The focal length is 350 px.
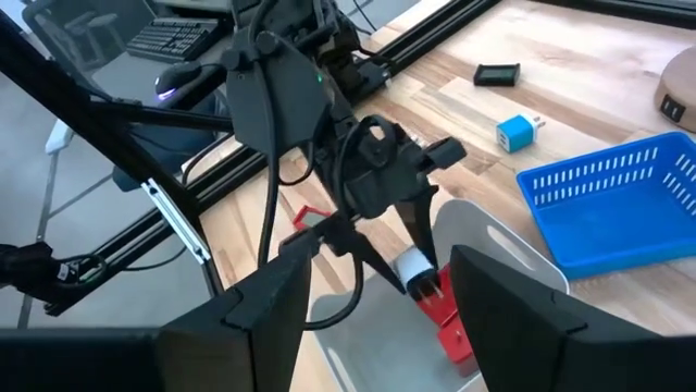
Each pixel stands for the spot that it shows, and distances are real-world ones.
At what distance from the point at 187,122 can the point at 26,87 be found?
0.587ft

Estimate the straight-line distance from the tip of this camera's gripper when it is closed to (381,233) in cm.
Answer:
35.2

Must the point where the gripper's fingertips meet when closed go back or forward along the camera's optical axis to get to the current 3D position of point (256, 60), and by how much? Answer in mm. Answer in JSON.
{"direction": "forward", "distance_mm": 103}

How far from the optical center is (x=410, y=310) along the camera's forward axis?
37.8cm

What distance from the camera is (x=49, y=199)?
2995 millimetres

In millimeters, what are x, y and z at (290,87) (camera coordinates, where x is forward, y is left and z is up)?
(213, 35, 67)

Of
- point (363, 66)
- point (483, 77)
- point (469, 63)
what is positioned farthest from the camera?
point (363, 66)

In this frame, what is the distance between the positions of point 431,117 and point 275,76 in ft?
1.29

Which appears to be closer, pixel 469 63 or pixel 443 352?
pixel 443 352

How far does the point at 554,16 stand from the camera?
604 mm

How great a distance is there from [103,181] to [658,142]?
11.124 ft

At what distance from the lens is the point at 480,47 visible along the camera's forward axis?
0.63 meters

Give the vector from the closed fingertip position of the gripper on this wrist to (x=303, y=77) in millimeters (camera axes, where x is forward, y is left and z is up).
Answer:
(101, 37, 91)

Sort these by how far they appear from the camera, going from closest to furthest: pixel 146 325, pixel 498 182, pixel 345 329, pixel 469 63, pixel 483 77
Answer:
pixel 345 329
pixel 498 182
pixel 483 77
pixel 469 63
pixel 146 325

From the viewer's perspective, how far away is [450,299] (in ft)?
1.13

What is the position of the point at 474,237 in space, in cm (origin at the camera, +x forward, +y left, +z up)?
(36.6, -13.1, -4.1)

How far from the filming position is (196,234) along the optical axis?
21.95 inches

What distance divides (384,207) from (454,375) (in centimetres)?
19.2

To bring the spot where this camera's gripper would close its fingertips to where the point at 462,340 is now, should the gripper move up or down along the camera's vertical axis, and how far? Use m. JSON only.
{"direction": "down", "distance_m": 0.098}

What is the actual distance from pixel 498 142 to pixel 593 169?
5.20 inches

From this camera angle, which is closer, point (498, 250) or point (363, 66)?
point (498, 250)

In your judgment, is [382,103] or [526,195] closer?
[526,195]

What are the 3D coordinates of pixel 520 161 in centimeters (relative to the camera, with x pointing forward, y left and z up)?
(44.9, -22.0, 4.7)

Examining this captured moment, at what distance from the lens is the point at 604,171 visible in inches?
14.36

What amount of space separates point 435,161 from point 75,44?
189.0cm

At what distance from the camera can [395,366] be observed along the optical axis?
1.146 feet

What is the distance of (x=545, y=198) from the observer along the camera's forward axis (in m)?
0.39
